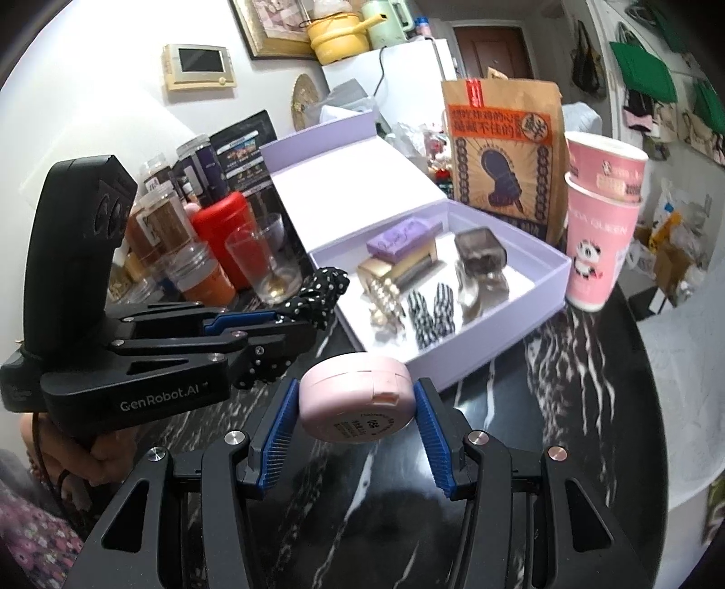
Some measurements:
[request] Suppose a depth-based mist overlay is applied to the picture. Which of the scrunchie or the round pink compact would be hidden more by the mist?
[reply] The scrunchie.
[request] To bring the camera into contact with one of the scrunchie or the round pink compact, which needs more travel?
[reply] The scrunchie.
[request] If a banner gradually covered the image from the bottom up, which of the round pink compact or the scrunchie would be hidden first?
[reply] The round pink compact.
